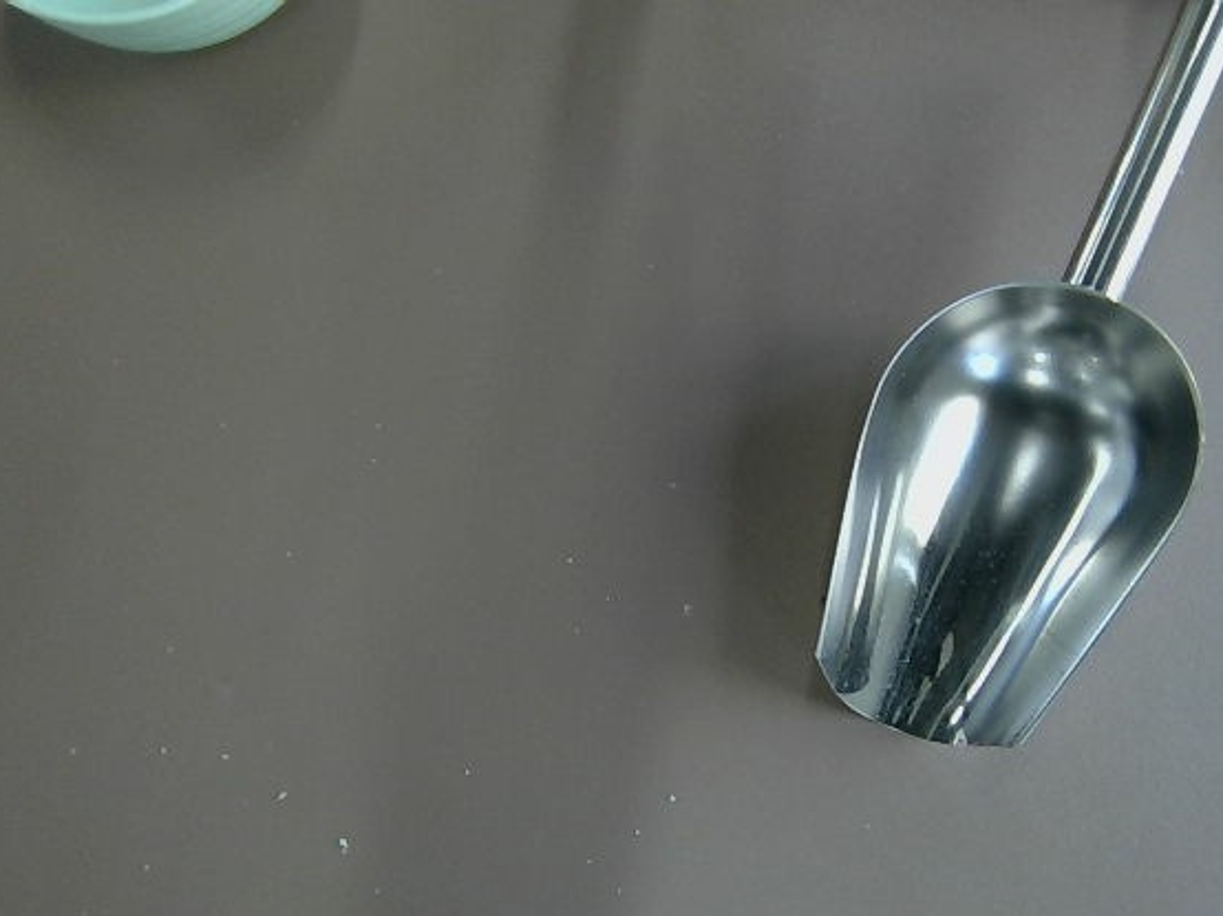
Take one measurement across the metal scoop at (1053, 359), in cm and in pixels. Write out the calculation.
Physical size ≈ 7.8 cm
Opposite edges: (933, 319), (1195, 406)
Apparent size = sqrt((1195 - 933)^2 + (406 - 319)^2) = 276 px
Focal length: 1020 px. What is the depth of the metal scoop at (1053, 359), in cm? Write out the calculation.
Distance from the camera = focal length * physical size / apparent size = 1020 * 7.8 / 276 = 28.8 cm
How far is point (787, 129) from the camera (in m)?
0.354
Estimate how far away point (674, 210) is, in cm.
35.5
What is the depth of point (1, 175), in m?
0.373
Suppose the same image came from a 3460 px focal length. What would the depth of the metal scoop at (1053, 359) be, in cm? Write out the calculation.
Distance from the camera = focal length * physical size / apparent size = 3460 * 7.8 / 276 = 97.8 cm
